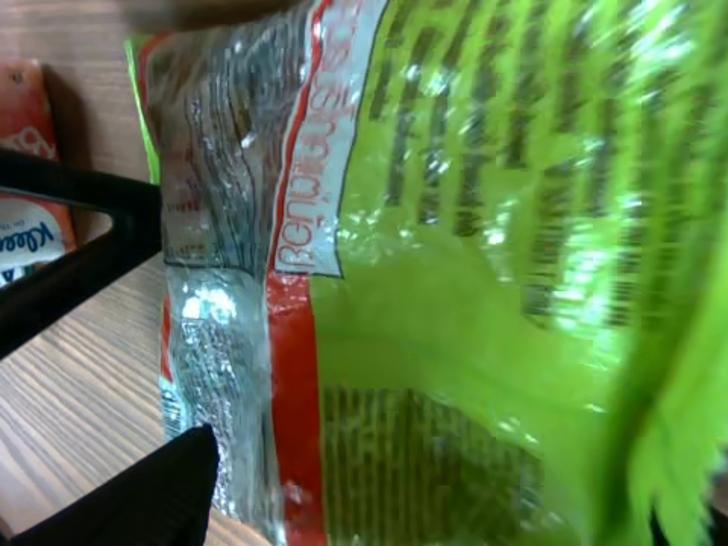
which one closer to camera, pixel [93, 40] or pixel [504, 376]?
pixel [504, 376]
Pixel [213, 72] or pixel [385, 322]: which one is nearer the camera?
pixel [385, 322]
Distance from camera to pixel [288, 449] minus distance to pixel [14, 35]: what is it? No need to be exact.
-9 centimeters
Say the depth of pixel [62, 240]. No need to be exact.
19 centimeters
